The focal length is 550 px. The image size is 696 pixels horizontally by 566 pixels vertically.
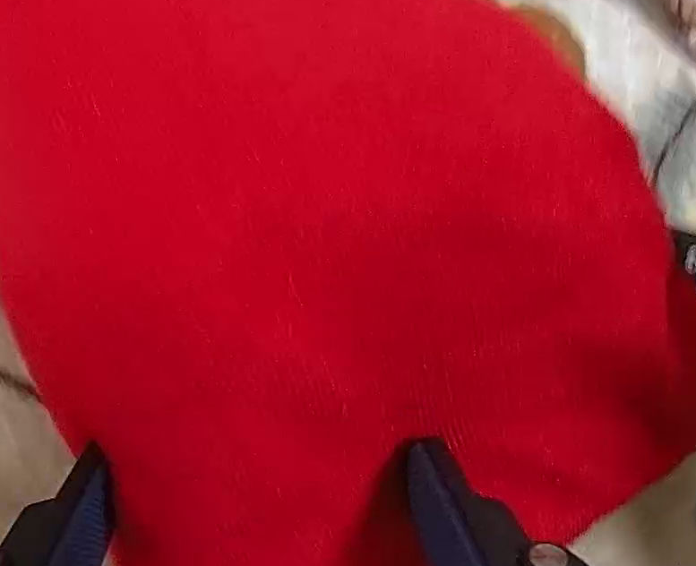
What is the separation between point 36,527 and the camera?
73 millimetres

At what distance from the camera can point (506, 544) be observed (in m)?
0.08

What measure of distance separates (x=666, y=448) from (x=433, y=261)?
97 millimetres

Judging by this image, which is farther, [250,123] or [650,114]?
[650,114]

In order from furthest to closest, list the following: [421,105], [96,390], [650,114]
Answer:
[650,114] → [421,105] → [96,390]

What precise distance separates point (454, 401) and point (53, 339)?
0.09 m

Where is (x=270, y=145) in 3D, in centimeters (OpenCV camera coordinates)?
(-1.7, -3.1, 12.0)

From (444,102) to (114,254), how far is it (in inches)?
3.42

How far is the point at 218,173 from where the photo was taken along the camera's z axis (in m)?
0.12

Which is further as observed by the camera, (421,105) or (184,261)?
(421,105)

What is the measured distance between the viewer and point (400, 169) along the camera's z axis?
0.408 ft

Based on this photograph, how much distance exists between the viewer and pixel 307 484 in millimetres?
105

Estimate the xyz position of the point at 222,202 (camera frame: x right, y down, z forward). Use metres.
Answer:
(-0.026, -0.017, 0.115)

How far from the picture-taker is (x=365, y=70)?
0.13m

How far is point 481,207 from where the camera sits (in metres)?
0.12

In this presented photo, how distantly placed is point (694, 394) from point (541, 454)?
59mm

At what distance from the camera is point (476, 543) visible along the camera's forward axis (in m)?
0.08

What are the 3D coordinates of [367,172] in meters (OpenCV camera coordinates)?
(0.005, -0.025, 0.123)

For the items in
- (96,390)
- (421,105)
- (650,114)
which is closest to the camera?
(96,390)

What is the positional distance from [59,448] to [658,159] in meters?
0.32

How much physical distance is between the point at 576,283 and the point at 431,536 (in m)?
0.07

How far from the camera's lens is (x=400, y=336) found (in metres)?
0.12
